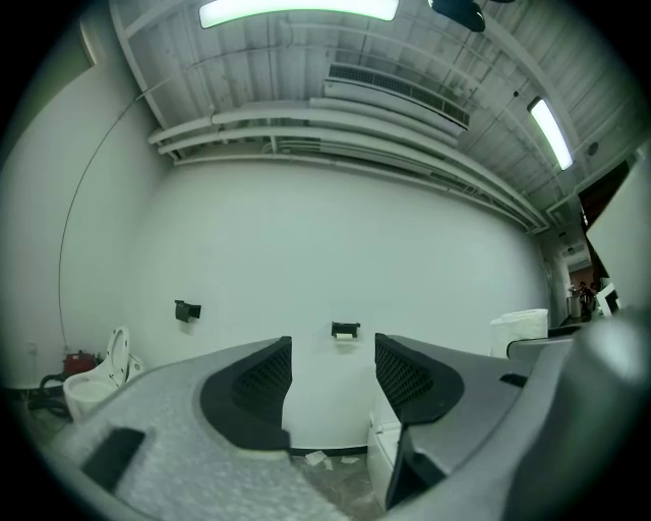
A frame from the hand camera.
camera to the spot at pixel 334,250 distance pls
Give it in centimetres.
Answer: The estimated depth of the spot at pixel 334,250 from the camera is 117.5 cm.
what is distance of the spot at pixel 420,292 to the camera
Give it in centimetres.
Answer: From the viewpoint of this photo, the spot at pixel 420,292 is 116.3 cm away.
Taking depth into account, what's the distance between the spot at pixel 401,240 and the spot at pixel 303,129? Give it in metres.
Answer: The distance separating the spot at pixel 401,240 and the spot at pixel 303,129 is roughly 1.283 m.
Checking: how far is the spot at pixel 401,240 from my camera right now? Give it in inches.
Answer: The z-distance from the camera to the spot at pixel 401,240 is 50.3 in.
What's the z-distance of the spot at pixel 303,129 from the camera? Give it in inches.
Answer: The spot at pixel 303,129 appears at a camera distance of 41.7 in.
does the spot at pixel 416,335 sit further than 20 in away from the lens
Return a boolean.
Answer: True
